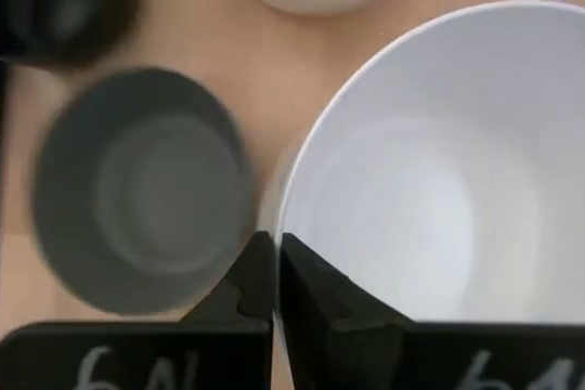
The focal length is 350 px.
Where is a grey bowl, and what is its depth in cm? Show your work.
Location: (142, 185)
Opposite edges: (36, 232), (246, 156)
Apparent span = sqrt((246 - 36)**2 + (232 - 156)**2) = 223 px
True span ~ 16.7 cm
Distance = focal length * true span / apparent span = 350 * 16.7 / 223 = 26.2 cm
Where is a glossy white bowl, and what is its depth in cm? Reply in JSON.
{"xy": [418, 185], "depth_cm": 14.9}
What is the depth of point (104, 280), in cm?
26.4
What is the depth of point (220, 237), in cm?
27.1
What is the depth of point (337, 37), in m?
0.25
